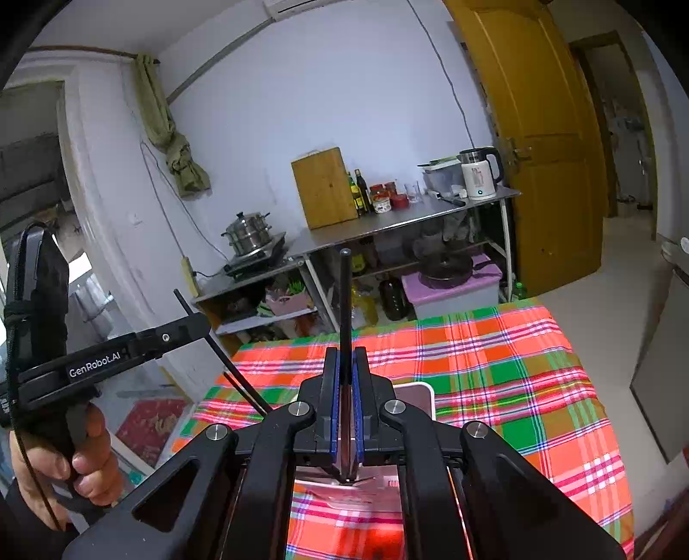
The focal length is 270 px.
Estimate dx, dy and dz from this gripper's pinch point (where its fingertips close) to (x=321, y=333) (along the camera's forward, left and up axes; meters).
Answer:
(1.444, 0.126, -0.230)

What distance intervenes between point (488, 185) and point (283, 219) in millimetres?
1231

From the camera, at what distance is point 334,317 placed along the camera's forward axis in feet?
4.743

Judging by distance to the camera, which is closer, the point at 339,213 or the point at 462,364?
the point at 462,364

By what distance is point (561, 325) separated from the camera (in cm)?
109.4

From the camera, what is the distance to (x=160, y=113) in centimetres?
106.3

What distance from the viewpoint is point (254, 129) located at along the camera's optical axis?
137.2cm

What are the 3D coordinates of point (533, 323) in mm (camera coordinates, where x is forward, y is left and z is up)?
(399, -356, -64)

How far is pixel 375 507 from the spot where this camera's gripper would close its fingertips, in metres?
0.246

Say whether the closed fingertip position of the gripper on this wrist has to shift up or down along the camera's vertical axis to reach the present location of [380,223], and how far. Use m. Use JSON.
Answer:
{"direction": "up", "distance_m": 0.350}

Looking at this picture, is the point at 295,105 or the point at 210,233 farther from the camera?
the point at 210,233

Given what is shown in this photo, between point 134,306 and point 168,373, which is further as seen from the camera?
point 168,373

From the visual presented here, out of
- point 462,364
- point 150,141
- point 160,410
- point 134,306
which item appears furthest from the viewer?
point 160,410

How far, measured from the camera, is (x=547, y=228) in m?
1.158

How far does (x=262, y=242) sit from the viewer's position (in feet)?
4.586

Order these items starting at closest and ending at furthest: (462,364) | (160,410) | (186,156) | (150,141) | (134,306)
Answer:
(462,364) → (134,306) → (150,141) → (186,156) → (160,410)

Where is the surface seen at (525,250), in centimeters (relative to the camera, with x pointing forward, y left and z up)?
(123.1, -103.3, 21.9)

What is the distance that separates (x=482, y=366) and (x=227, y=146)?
1775 millimetres

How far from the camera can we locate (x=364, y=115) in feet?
4.306

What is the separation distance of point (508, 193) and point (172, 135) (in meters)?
2.004

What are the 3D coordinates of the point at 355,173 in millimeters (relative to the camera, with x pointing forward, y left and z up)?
(1471, -74, 689)

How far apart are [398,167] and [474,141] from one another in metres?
0.542

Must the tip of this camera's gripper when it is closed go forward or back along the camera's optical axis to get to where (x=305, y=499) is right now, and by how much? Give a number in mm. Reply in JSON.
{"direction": "forward", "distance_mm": 141}

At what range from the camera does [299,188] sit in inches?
60.02

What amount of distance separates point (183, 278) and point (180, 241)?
0.226 meters

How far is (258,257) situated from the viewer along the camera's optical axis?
1.296m

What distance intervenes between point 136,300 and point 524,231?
2077mm
